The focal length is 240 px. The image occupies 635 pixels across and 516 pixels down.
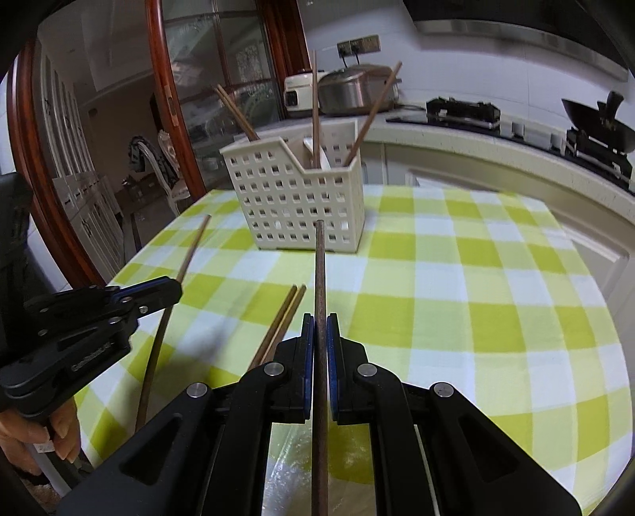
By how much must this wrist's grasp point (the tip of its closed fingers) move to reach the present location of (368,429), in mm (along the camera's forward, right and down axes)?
(11, 33, 80)

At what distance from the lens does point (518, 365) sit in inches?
5.57

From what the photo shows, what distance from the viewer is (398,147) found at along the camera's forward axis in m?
0.522

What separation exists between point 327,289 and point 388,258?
8.2 centimetres

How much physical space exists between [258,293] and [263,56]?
1.485m

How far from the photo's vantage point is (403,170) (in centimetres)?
55.8

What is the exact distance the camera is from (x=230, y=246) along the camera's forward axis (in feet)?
1.176

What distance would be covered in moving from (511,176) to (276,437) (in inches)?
21.62

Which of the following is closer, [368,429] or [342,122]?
[368,429]

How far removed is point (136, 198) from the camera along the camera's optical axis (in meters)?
4.122

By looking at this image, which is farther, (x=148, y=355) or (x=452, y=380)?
(x=148, y=355)

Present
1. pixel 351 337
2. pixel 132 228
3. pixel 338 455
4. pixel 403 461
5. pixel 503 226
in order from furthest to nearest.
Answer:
pixel 132 228 → pixel 503 226 → pixel 351 337 → pixel 338 455 → pixel 403 461

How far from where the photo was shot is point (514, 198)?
0.345 m

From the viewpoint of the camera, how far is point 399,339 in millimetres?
194

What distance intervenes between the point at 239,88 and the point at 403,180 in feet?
3.579

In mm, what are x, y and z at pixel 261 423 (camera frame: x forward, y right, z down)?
(55, -16, 44)

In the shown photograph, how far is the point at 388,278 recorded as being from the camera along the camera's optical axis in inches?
9.97

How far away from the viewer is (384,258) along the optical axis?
0.919 ft

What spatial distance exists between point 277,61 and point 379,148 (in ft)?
3.563

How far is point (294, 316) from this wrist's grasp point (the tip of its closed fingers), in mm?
109

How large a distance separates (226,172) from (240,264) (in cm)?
109.2

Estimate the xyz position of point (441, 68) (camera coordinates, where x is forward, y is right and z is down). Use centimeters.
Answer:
(68.1, 50.9, -80.9)

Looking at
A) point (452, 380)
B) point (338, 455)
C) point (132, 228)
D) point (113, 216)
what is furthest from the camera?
point (132, 228)

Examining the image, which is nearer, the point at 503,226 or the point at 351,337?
the point at 351,337

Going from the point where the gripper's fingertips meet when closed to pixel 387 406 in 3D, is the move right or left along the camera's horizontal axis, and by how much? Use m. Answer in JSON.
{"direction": "right", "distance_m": 0.019}

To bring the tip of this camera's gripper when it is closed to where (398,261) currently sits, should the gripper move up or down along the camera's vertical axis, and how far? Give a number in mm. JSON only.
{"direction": "up", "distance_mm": 38}

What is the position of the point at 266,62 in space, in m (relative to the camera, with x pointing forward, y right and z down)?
(1.071, -0.310, -1.186)
